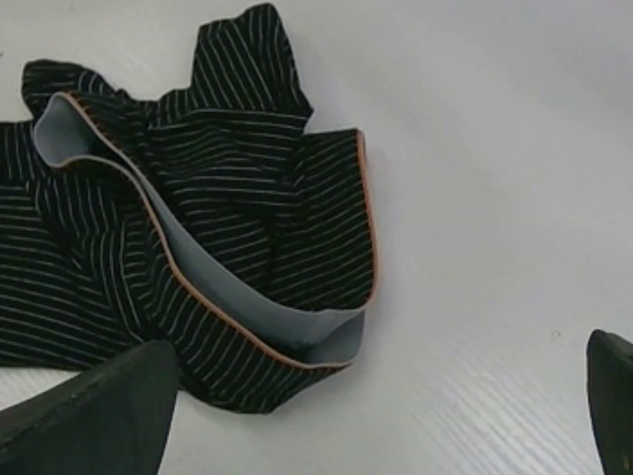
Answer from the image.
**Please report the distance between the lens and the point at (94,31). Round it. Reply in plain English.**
The point at (94,31) sits about 16 inches away.

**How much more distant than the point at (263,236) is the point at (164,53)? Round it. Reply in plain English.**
2 inches more distance.

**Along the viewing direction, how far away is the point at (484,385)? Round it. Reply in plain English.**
Estimated at 13 inches.

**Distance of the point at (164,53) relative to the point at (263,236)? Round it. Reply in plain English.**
It comes to 5 inches.

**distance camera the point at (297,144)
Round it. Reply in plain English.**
Depth: 13 inches.

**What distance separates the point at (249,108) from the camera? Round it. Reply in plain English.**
It's about 14 inches away.

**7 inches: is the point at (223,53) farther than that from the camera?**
Yes.

